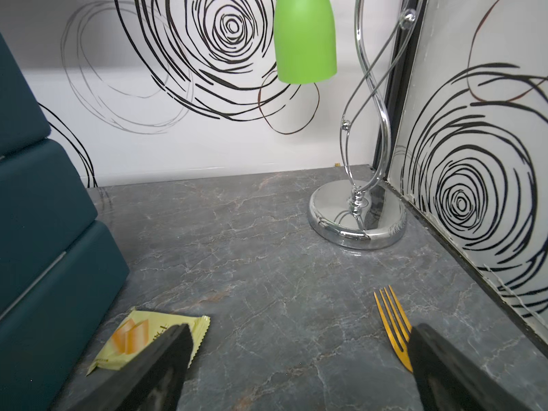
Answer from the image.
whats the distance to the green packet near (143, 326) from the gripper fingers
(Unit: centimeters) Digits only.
18.4
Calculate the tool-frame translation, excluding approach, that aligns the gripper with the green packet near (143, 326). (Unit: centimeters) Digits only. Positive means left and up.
14.0, -9.3
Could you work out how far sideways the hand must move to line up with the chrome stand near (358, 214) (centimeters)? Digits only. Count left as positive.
-7.9
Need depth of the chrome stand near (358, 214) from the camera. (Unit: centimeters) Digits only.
32.4
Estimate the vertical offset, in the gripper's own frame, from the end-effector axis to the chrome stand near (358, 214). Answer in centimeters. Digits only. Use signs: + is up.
-6.9
